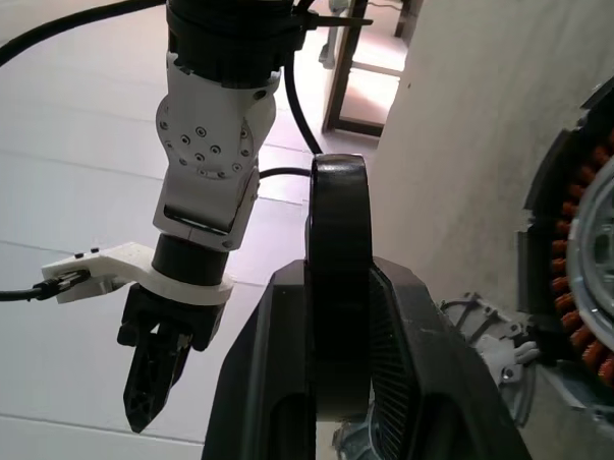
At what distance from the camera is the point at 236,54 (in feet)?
0.512

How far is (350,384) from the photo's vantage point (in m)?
0.088

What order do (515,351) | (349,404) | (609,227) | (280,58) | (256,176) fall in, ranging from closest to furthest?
1. (349,404)
2. (609,227)
3. (515,351)
4. (280,58)
5. (256,176)

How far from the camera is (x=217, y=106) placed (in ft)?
0.552

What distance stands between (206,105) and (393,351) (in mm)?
137

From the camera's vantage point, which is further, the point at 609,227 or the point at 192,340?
the point at 192,340

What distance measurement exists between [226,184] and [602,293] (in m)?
0.150

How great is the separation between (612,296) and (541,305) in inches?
1.09

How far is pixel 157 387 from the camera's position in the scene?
20.5 cm

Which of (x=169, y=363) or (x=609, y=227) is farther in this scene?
(x=169, y=363)

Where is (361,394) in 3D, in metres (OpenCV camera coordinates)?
(0.012, 0.037, 0.089)

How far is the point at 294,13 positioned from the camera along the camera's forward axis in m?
0.165

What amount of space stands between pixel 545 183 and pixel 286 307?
11.8cm

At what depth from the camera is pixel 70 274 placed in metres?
0.200

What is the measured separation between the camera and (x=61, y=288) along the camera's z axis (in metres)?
0.196

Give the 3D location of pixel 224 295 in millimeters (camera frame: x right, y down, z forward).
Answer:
(-44, 35, 214)

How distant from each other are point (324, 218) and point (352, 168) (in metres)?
0.018

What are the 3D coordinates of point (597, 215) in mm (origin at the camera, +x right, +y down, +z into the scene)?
(84, -4, 116)

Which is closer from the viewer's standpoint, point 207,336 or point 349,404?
point 349,404

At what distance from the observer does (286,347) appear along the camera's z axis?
6.4 centimetres

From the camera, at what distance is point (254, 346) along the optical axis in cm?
6.6

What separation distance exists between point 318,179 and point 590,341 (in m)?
0.091

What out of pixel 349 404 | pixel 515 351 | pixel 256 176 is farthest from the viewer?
pixel 256 176
